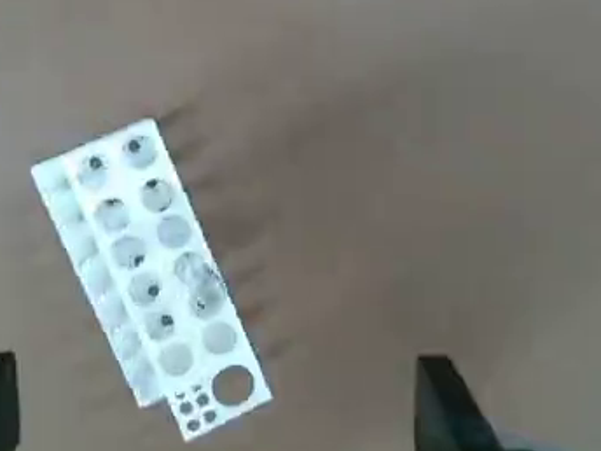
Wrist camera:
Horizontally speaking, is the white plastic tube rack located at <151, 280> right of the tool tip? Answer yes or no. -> No.
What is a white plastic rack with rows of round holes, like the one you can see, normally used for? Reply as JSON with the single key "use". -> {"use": "holding small tubes upright"}
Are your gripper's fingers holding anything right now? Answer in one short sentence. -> No, there is nothing held between the gripper's fingers.
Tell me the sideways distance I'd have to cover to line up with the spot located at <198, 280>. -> Left 3.8 cm.
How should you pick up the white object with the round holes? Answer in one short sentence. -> Grip it gently across its narrower width and keep it level so anything in the holes stays put.
